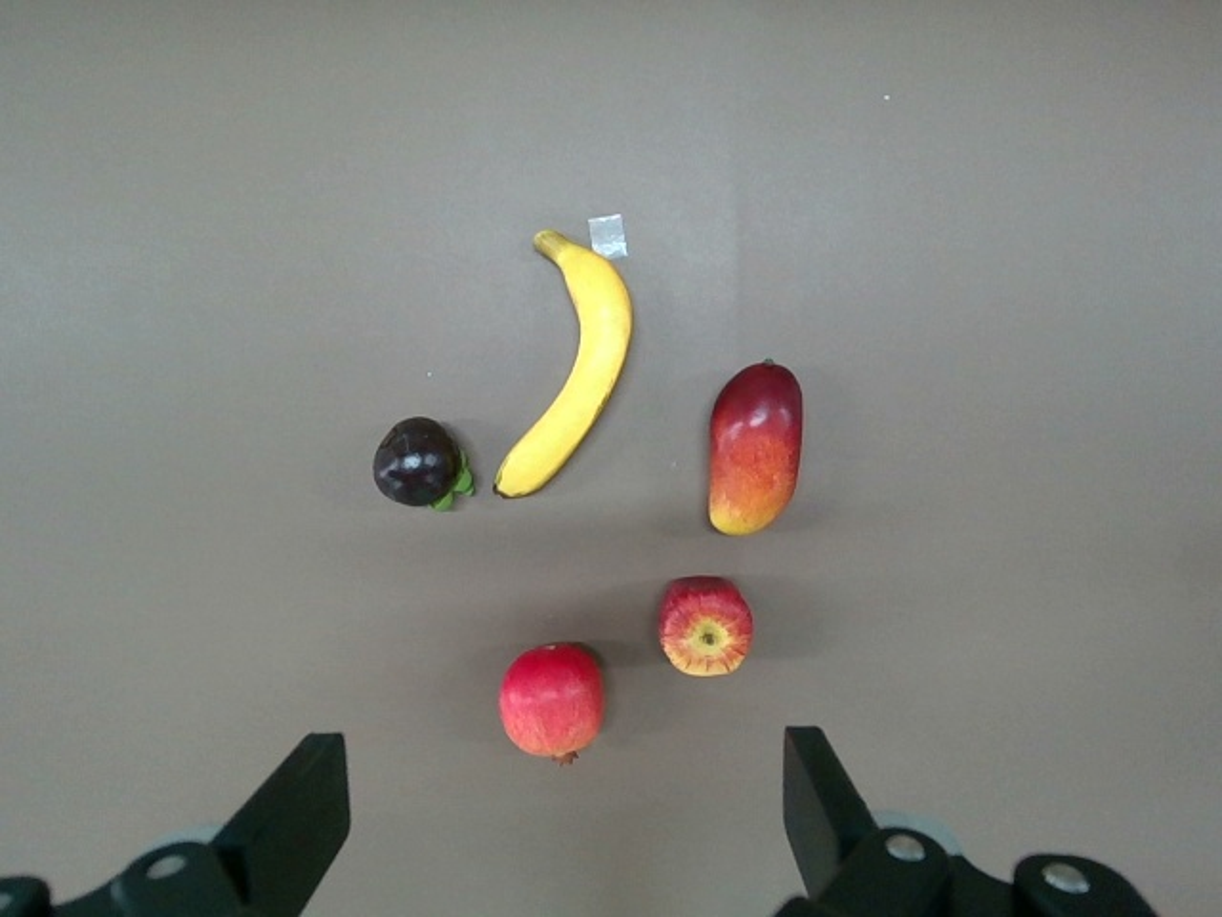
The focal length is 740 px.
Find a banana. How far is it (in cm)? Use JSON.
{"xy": [600, 297], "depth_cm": 50.7}
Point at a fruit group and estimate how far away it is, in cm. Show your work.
Location: (757, 411)
Edge pixels: (753, 532), (758, 364)
Size in pixels = sqrt((758 - 753)^2 + (532 - 364)^2) = 168 px
Physical size ≈ 11.6 cm
Distance from the camera = focal length * physical size / size in pixels = 740 * 11.6 / 168 = 51.1 cm
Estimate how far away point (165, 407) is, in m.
0.556
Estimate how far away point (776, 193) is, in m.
0.523
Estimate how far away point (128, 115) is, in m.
0.525
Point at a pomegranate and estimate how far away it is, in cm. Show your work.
Location: (554, 682)
Edge pixels: (551, 644), (551, 757)
Size in pixels = 757 - 644 = 113 px
Physical size ≈ 7.8 cm
Distance from the camera = focal length * physical size / size in pixels = 740 * 7.8 / 113 = 51.1 cm
